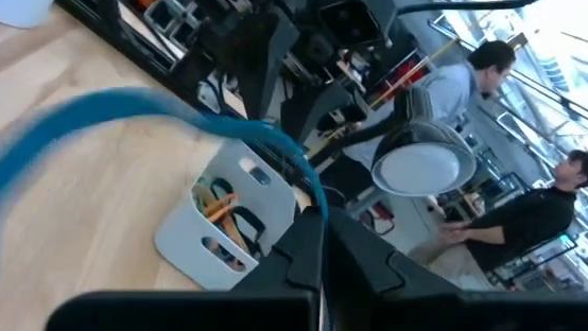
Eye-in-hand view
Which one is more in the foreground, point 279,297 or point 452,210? The closer one is point 279,297.
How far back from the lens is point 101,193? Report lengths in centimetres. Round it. Point 101,193 sits about 36 centimetres away.
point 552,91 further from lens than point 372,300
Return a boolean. True
